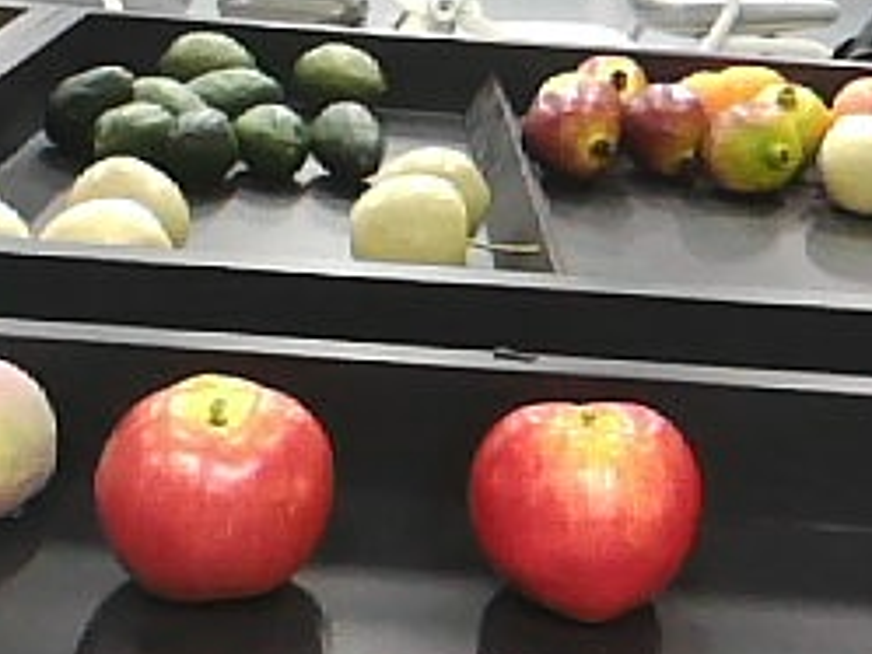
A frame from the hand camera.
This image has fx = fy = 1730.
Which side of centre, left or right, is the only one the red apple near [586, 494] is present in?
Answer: right
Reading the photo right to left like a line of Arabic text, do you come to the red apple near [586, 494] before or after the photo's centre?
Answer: before
